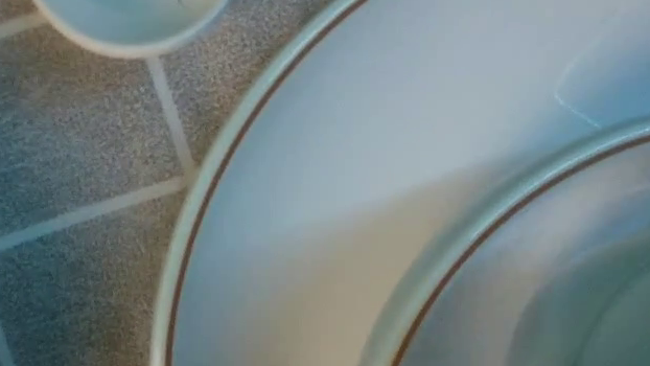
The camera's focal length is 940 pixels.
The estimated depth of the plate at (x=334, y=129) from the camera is 17.7 centimeters.
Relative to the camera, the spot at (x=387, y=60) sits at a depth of 17.8 centimeters.
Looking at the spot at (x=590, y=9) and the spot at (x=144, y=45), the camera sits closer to the spot at (x=144, y=45).
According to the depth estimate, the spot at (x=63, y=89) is 17.7 centimeters from the camera.
